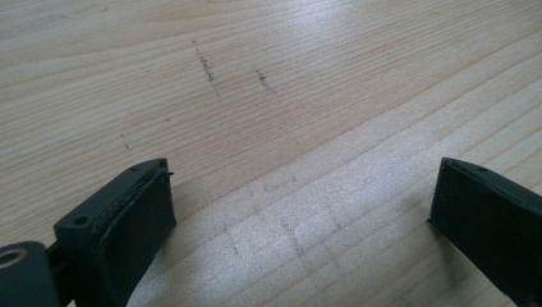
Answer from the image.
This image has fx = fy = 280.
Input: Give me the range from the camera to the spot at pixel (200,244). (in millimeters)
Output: 93 mm
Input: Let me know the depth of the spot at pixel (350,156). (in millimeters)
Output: 107 mm
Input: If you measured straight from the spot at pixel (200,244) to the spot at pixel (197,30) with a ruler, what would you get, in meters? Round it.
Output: 0.11 m
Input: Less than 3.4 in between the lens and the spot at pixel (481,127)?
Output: no
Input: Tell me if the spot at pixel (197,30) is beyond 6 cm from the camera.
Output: yes
